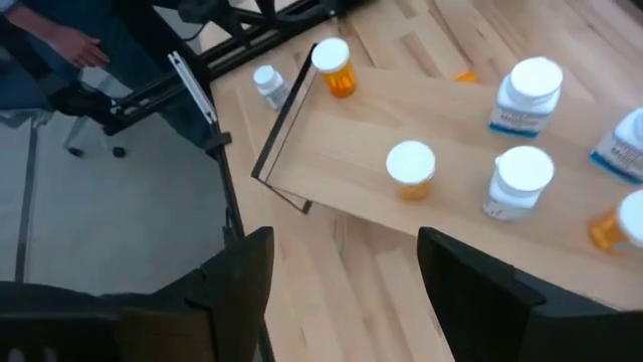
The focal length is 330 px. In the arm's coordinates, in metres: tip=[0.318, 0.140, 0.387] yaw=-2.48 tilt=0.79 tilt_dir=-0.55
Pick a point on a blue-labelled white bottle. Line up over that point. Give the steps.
Blue-labelled white bottle: pixel (617, 154)
Going straight down, the gripper lands at: (412, 284)
Error right in the image ≈ 0.187 m
Error up in the image ≈ 0.102 m
Image right, in the arm's axes = (cos(yaw), sin(yaw)) = (cos(-2.48), sin(-2.48)) = (-0.789, -0.614)
Image up, in the arm's axes = (-sin(yaw), cos(yaw)) = (0.614, -0.789)
Move = error right × image right + error up × image up = 0.187 × (-0.789, -0.614) + 0.102 × (0.614, -0.789) = (-0.085, -0.195) m
Target = tip + move = (0.318, 0.140) + (-0.085, -0.195) = (0.233, -0.055) m
Length of the move = √((-0.085)² + (-0.195)²) = 0.213 m
Lined up before moving (within 0.02 m)? 0.213 ≥ 0.02, so no
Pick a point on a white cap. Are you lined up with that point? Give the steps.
White cap: pixel (412, 157)
Going straight down, the gripper lands at: (412, 284)
Error right in the image ≈ 0.016 m
Error up in the image ≈ 0.110 m
Image right, in the arm's axes = (cos(yaw), sin(yaw)) = (cos(-2.48), sin(-2.48)) = (-0.789, -0.614)
Image up, in the arm's axes = (-sin(yaw), cos(yaw)) = (0.614, -0.789)
Move = error right × image right + error up × image up = 0.016 × (-0.789, -0.614) + 0.110 × (0.614, -0.789) = (0.055, -0.097) m
Target = tip + move = (0.318, 0.140) + (0.055, -0.097) = (0.373, 0.043) m
Length of the move = √(0.055² + (-0.097)²) = 0.112 m
Lined up (within 0.02 m)? 0.112 ≥ 0.02, so no
